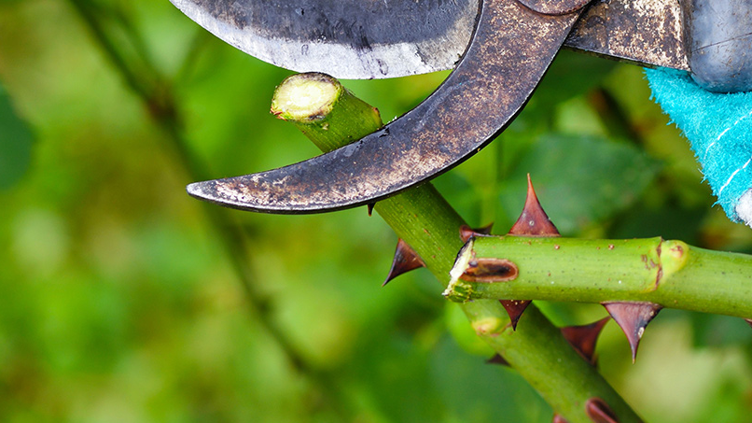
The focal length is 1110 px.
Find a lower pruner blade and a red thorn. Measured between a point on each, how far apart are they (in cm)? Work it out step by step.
Lower pruner blade: pixel (417, 129), depth ~ 18.6 cm
Red thorn: pixel (533, 218), depth ~ 18.1 cm
Difference across the image ~ 2.4 cm
Depth difference = 18.6 - 18.1 = 0.5 cm
Total distance = sqrt(difference across the image**2 + depth difference**2) = sqrt(2.4**2 + 0.5**2) = 2.5 cm
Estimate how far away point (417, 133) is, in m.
0.18
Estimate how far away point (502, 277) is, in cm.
17.4
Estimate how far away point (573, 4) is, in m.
0.19
